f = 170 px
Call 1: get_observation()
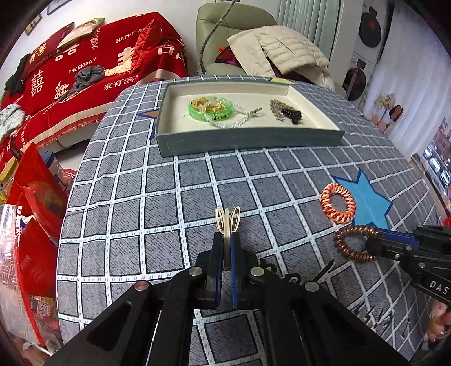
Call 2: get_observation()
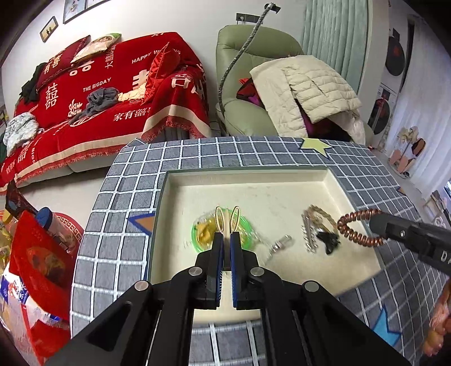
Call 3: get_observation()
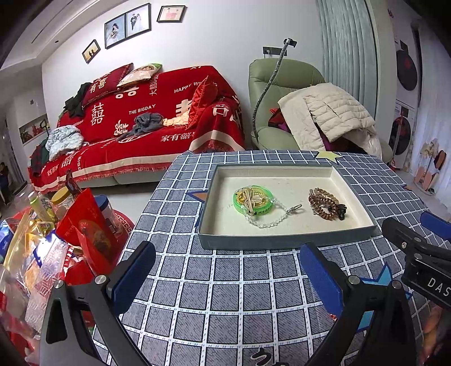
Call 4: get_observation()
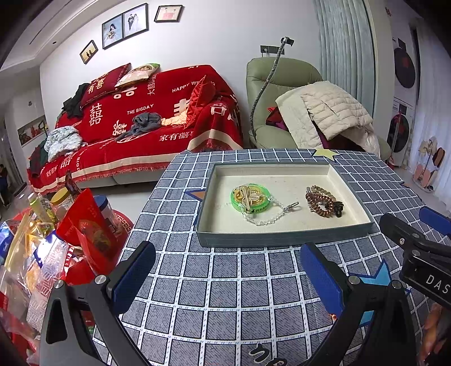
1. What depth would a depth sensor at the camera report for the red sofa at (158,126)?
around 124.4 centimetres
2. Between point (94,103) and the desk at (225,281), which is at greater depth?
point (94,103)
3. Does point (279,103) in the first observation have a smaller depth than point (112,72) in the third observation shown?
yes
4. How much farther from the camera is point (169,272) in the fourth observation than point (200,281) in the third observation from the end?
14.4 centimetres
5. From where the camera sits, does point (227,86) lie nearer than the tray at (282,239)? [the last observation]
no
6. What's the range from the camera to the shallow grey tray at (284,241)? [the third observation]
around 22.6 centimetres
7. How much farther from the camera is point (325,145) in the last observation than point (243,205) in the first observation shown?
50.4 centimetres
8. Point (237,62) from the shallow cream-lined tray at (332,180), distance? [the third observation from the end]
around 105.4 centimetres
